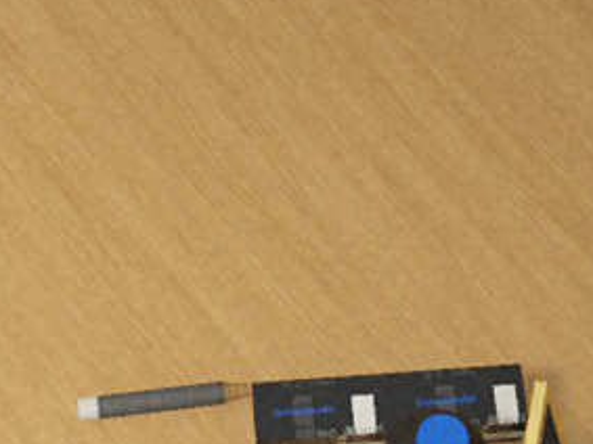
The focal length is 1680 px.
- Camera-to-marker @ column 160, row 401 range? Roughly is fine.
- 114cm.
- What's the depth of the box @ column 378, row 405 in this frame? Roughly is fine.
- 111cm.
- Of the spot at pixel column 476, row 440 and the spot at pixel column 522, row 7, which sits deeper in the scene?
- The spot at pixel column 522, row 7.
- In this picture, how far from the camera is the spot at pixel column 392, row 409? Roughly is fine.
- 111cm.
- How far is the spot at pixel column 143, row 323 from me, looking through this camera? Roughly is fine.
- 118cm.
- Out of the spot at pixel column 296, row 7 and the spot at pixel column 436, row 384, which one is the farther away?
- The spot at pixel column 296, row 7.
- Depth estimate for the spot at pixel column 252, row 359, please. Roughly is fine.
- 117cm.
